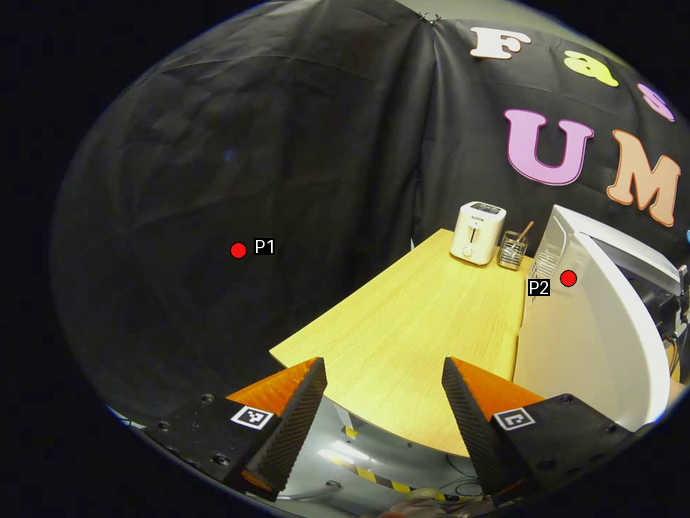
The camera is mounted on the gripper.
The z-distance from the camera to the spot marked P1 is forty-four centimetres.
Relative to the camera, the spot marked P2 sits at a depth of nineteen centimetres.
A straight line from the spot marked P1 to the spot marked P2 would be fifty-seven centimetres long.
